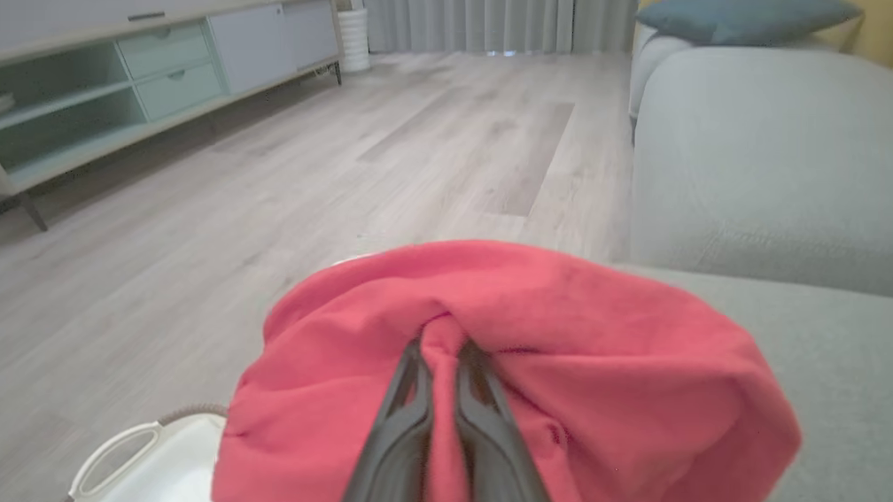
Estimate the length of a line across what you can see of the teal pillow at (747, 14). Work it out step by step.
Real size: about 63.4 cm
Endpoints: (637, 14), (859, 14)
Size in pixels = 859 - 637 = 222 px
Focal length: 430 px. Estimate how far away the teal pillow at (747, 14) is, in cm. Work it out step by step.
Depth = focal length * real size / size in pixels = 430 * 63.4 / 222 = 122.8 cm
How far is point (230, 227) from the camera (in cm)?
130.0
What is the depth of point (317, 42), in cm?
246.4
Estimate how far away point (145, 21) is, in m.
1.541
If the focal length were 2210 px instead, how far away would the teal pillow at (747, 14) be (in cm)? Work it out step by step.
Depth = focal length * real size / size in pixels = 2210 * 63.4 / 222 = 631.1 cm
